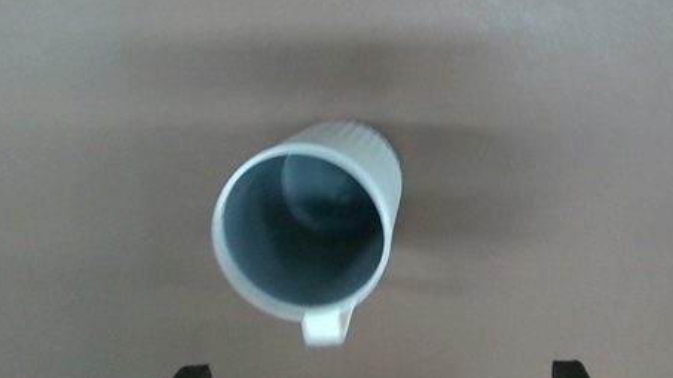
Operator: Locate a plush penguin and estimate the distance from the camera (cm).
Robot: Not in frame
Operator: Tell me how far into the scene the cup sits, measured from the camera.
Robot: ~36 cm
